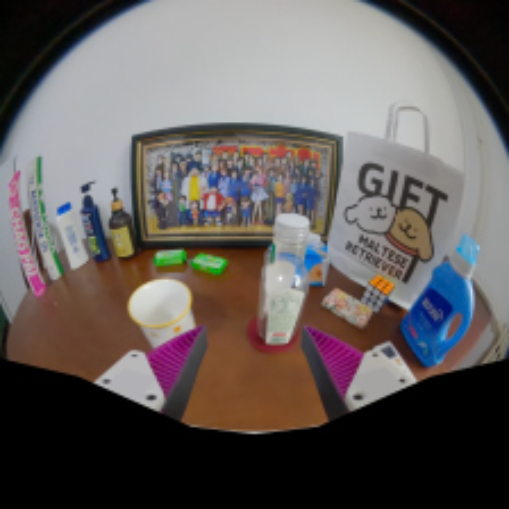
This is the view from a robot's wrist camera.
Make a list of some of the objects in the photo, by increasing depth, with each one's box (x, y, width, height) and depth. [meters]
1. clear glass bottle: [257, 214, 52, 131], 0.226 m
2. white paper cup: [127, 279, 68, 69], 0.295 m
3. red round coaster: [248, 318, 50, 34], 0.321 m
4. white gift bag: [329, 102, 135, 207], 0.324 m
5. rubik's cube: [361, 275, 34, 39], 0.342 m
6. brown pump bottle: [109, 189, 27, 70], 0.433 m
7. dark blue pump bottle: [82, 182, 29, 79], 0.434 m
8. green small packet: [191, 252, 36, 23], 0.458 m
9. green small packet: [155, 250, 31, 16], 0.464 m
10. framed group photo: [132, 125, 211, 123], 0.494 m

